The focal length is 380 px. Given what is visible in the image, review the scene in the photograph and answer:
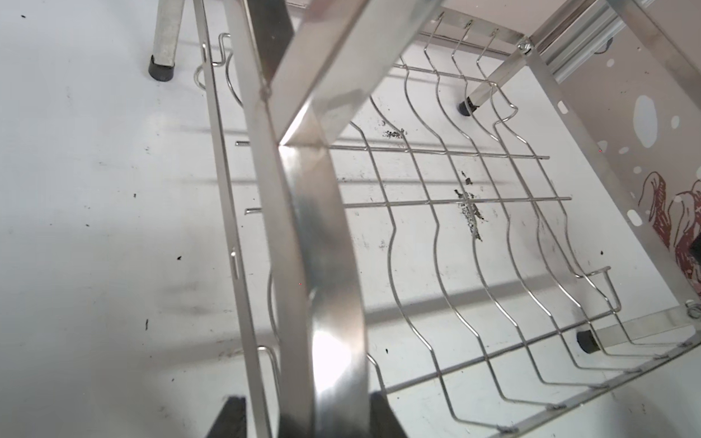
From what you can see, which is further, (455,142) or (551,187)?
(551,187)

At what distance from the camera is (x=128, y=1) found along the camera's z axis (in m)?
0.269

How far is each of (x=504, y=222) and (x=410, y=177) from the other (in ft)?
0.328

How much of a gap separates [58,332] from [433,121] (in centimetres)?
34.0

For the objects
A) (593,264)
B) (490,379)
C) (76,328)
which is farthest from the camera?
(593,264)

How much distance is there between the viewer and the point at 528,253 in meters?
0.357

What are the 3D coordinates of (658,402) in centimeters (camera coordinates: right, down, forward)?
(24.4, 13.7, 34.8)

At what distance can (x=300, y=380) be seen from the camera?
0.066 m

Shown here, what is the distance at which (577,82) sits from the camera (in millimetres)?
624

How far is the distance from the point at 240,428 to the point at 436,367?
0.193 meters

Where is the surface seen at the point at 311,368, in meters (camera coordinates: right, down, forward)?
(-0.007, 0.023, 0.064)

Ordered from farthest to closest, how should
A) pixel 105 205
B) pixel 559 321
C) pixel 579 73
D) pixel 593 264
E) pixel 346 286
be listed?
pixel 579 73 → pixel 593 264 → pixel 559 321 → pixel 105 205 → pixel 346 286

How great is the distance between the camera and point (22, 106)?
0.195 m

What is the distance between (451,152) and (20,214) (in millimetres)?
329

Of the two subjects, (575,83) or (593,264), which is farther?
(575,83)

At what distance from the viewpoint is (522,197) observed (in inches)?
15.55

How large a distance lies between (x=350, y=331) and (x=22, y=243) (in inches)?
7.45

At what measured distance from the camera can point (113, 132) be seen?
0.215 metres

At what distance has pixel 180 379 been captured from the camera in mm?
179

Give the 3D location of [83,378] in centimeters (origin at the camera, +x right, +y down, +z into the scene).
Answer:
(-12.0, 6.7, 16.0)

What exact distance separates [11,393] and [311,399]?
16.2 centimetres

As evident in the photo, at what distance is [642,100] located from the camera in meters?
0.557

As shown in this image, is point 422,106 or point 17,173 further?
point 422,106
